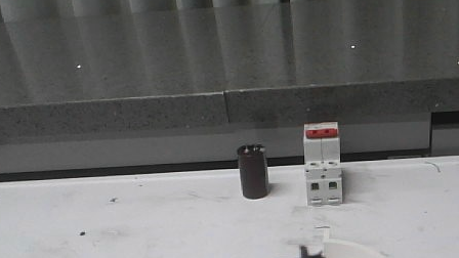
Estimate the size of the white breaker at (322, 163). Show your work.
Real span ≈ 8.1 cm
Opposite edges: (320, 123), (325, 204)
Span in the image = √((325 − 320)² + (204 − 123)²) = 81 px
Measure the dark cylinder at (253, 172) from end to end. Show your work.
Real span ≈ 5.7 cm
Opposite edges: (250, 144), (257, 198)
Span in the image = √((257 − 250)² + (198 − 144)²) = 54 px
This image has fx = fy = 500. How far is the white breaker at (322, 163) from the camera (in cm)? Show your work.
Depth = focal length × real span / span in the image = 500 × 8.1 / 81 = 50.0 cm
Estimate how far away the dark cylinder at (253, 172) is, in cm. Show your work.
Depth = focal length × real span / span in the image = 500 × 5.7 / 54 = 52.8 cm
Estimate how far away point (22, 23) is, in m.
1.141
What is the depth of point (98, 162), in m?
0.610
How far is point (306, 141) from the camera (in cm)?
49.1
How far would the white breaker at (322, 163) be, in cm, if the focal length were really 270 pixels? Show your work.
Depth = focal length × real span / span in the image = 270 × 8.1 / 81 = 27.0 cm
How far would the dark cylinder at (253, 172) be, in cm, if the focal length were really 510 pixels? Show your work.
Depth = focal length × real span / span in the image = 510 × 5.7 / 54 = 53.8 cm
